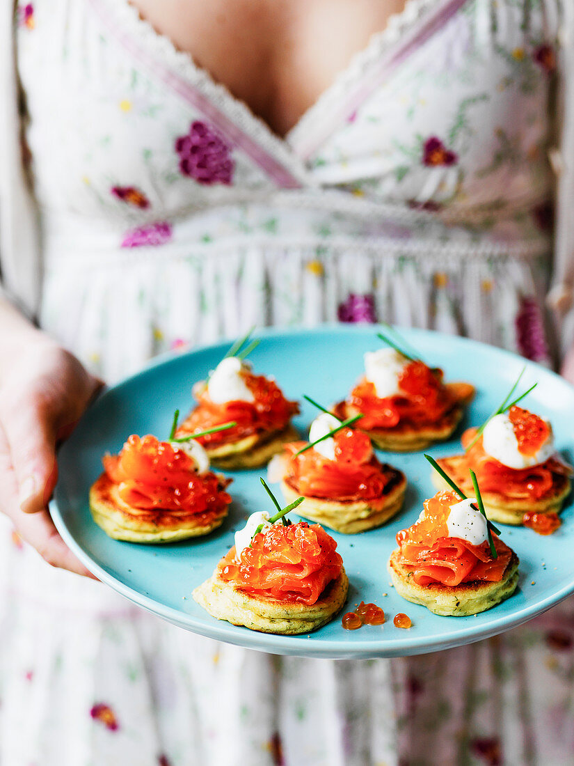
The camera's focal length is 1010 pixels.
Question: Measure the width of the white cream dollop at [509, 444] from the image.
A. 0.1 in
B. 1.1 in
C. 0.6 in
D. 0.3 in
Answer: B

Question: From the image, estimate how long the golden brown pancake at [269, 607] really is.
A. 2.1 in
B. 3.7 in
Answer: A

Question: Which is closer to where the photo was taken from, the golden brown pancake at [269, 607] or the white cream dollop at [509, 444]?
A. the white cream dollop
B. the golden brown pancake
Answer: B

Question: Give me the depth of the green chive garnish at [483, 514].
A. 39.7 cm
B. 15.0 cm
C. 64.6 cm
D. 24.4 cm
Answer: A

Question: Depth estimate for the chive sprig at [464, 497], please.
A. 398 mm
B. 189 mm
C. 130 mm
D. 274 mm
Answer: A

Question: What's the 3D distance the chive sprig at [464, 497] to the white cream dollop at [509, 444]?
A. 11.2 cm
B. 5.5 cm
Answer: B

